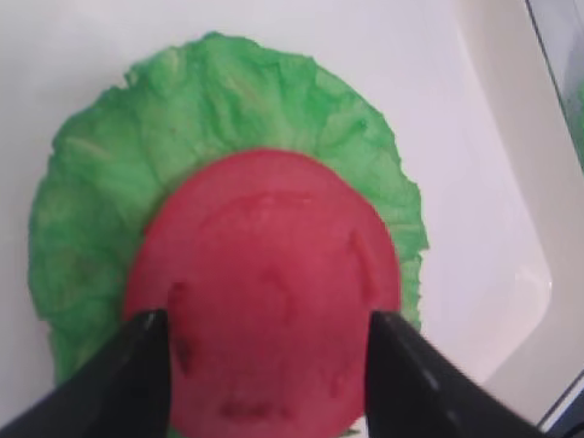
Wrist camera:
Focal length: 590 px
The surface at (477,136) and the tomato slice @ (264,284): which of them is farther from the lens? The surface at (477,136) sits farther back.
Find the distance between the surface at (151,263) and the camera. Its depth is about 13.7 centimeters.
Depth check: which is nearer the camera, the surface at (5,177) or the surface at (565,239)? That would be the surface at (5,177).
distance from camera to the surface at (164,220)? 13.9 centimeters from the camera.
